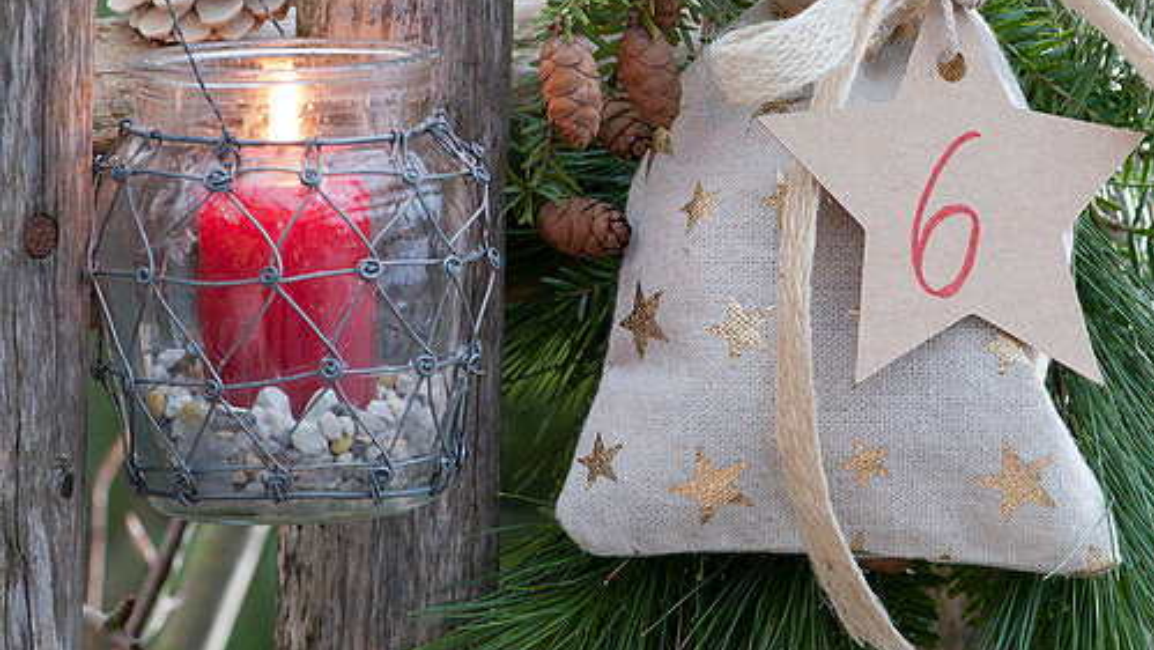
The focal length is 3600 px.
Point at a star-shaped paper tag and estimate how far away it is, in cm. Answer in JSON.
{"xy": [960, 200], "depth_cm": 83.5}
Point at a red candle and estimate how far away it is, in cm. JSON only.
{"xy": [297, 292], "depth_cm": 80.0}
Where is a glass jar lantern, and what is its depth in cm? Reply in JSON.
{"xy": [287, 281], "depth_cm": 79.8}
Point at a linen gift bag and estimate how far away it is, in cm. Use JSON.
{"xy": [727, 264], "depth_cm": 84.6}
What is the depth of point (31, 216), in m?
0.83
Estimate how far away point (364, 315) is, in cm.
81.0
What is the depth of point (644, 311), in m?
0.86
